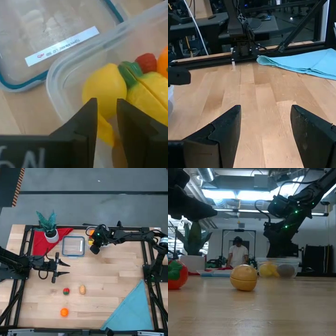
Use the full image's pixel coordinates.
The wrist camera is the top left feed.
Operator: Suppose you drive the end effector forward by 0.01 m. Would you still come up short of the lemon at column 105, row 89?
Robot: yep
